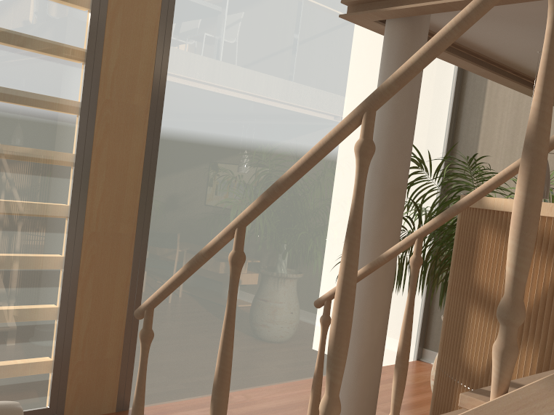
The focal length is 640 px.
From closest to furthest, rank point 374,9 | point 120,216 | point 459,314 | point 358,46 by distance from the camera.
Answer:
1. point 459,314
2. point 374,9
3. point 120,216
4. point 358,46

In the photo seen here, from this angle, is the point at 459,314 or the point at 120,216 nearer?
the point at 459,314

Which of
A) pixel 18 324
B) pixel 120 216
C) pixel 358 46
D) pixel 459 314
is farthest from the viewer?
pixel 358 46

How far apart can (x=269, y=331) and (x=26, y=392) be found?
194 cm

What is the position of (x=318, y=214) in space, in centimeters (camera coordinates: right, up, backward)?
(34, -6, -528)

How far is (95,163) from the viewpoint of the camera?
3.84 m

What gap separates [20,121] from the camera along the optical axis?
351cm

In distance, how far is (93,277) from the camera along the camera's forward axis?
12.8 feet

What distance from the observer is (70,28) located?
144 inches

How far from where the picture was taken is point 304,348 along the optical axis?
534cm

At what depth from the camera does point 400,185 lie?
2.99 metres

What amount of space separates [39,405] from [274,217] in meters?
2.12

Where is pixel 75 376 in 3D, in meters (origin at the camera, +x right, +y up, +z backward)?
(-1.23, -1.04, -3.90)

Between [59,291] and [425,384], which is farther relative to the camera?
[425,384]

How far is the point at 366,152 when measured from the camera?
155cm

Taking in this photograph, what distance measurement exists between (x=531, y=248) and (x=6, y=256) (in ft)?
9.93

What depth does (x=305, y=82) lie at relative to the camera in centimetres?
500

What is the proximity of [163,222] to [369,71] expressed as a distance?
93.0 inches

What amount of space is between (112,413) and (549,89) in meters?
3.61

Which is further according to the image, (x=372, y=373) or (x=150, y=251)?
(x=150, y=251)

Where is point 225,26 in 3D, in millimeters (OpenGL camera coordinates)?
(-354, 1229, -4412)

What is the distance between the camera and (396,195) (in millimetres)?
2982

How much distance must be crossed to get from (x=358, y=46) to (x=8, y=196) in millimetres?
3122
